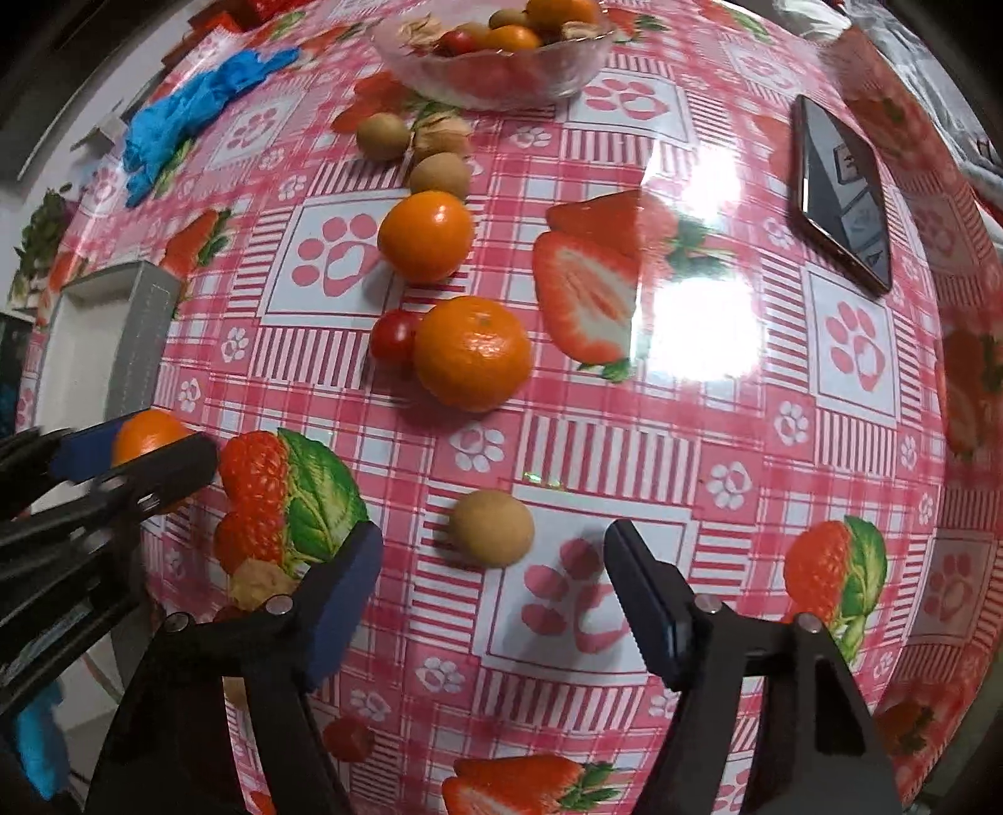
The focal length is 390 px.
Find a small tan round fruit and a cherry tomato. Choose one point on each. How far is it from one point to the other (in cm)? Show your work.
Small tan round fruit: at (489, 525), depth ≈ 12.0 cm
Cherry tomato: at (392, 340), depth ≈ 12.8 cm
Offset in the image plane ≈ 7.0 cm
Depth offset = 12.8 - 12.0 = 0.8 cm
Straight-line distance = √(offset in the image plane² + depth offset²) = √(7.0² + 0.8²) = 7.0 cm
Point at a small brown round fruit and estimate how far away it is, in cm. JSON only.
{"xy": [444, 171], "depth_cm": 13.0}
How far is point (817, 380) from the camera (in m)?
0.13
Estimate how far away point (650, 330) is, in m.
0.14
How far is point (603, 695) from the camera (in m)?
0.12
